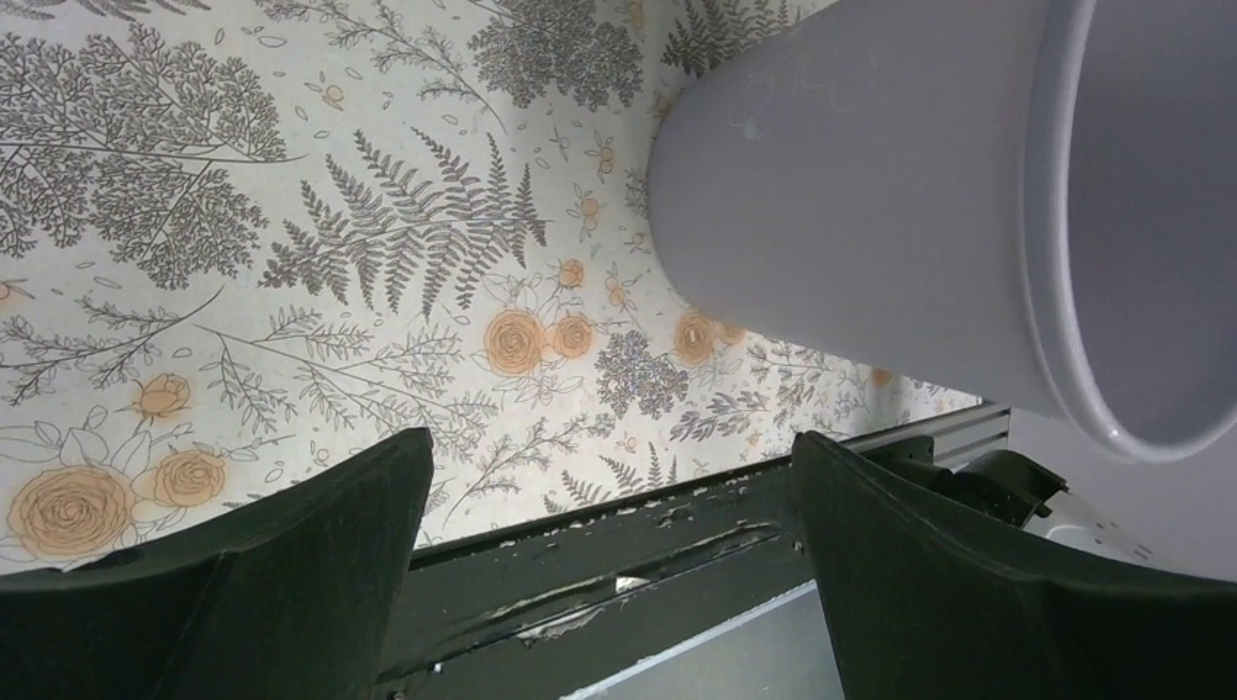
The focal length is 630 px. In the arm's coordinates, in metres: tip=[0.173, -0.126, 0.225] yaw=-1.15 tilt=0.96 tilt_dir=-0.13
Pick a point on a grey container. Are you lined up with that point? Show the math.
Grey container: pixel (943, 181)
Spot straight below the gripper: (361, 359)
Gap right in the picture ≈ 0.146 m
Gap up in the picture ≈ 0.076 m
Picture right, in the arm's axes = (cos(yaw), sin(yaw)) = (cos(-1.15), sin(-1.15)) = (0.408, -0.913)
Picture up, in the arm's axes = (-sin(yaw), cos(yaw)) = (0.913, 0.408)
Move = gap right × picture right + gap up × picture up = 0.146 × (0.408, -0.913) + 0.076 × (0.913, 0.408) = (0.129, -0.102) m
Goal = tip + move = (0.173, -0.126) + (0.129, -0.102) = (0.302, -0.228) m
Distance to move = √(0.129² + (-0.102)²) = 0.164 m
Lined up (within 0.02 m)? 0.164 ≥ 0.02, so no
